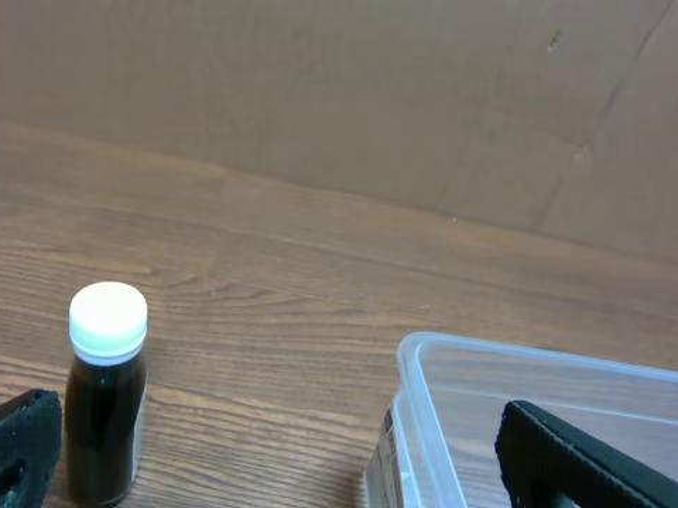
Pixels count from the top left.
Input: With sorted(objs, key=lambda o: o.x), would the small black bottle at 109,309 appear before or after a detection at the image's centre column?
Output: before
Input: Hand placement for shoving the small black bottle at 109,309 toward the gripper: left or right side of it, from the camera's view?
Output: left
